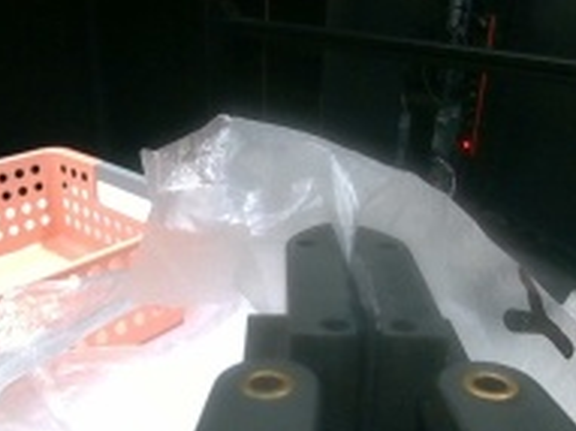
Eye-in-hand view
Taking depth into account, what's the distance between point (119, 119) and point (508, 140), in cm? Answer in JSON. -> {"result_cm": 115.3}
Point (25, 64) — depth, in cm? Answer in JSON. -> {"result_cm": 128.1}
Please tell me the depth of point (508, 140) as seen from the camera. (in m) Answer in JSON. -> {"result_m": 1.995}
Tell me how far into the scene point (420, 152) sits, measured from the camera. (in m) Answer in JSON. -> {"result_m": 2.055}
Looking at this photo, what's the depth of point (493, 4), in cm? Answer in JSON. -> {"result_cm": 194.7}
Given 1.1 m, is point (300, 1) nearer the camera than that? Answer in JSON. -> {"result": false}
